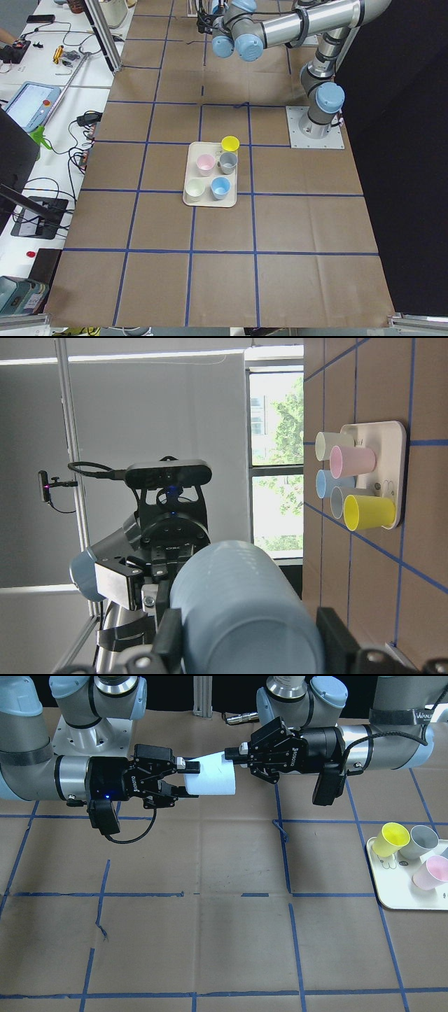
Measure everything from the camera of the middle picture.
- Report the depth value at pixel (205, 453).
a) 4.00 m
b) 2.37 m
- b
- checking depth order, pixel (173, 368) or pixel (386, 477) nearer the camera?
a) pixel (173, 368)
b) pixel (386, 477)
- b
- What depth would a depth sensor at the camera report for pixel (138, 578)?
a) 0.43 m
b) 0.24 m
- b
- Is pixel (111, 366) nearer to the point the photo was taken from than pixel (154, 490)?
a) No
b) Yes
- a
